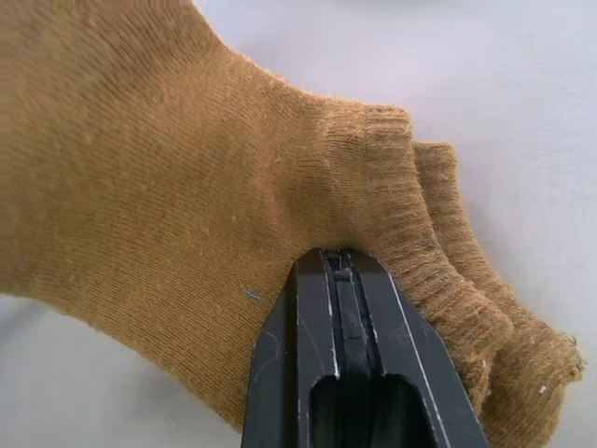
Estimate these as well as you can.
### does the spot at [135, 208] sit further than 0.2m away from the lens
No

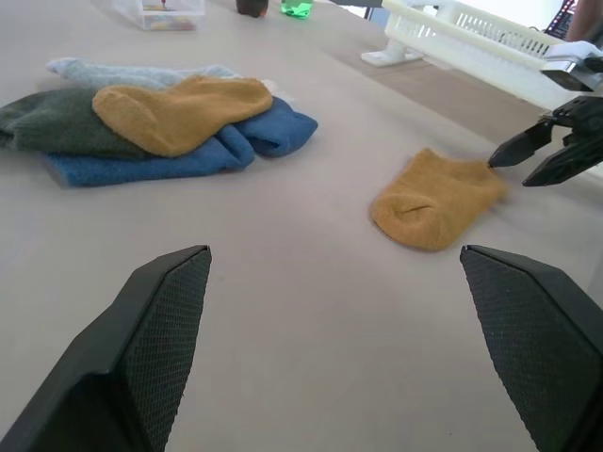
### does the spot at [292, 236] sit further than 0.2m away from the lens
Yes

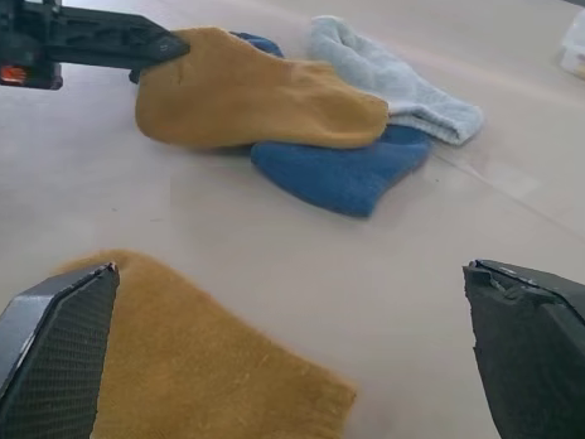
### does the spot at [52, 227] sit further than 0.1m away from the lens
Yes

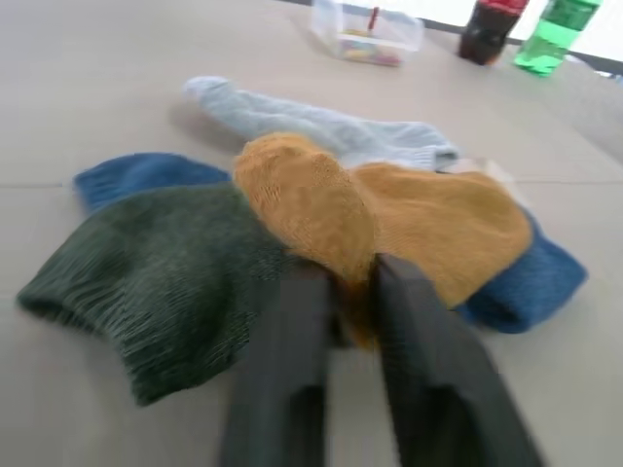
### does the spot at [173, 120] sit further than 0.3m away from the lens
No

